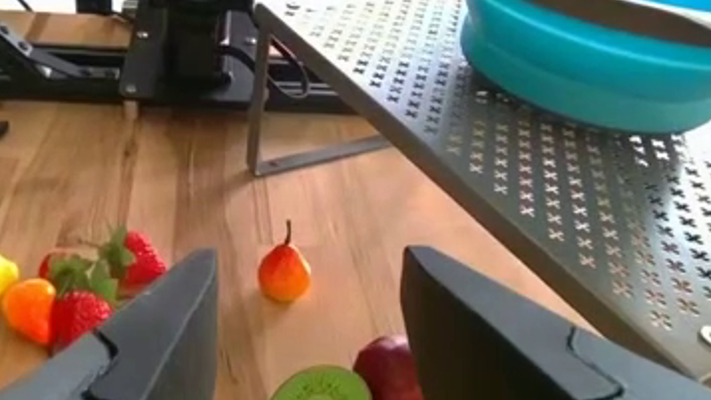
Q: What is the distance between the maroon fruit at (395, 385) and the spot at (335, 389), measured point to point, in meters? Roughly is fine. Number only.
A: 0.03
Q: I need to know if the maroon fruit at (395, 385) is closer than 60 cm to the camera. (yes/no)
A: yes
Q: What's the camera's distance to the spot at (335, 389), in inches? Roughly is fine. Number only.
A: 12
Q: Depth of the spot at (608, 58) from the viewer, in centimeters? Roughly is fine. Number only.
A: 29
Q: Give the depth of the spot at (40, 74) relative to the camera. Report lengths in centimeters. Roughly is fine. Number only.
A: 50
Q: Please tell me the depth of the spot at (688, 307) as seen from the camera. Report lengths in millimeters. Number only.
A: 253
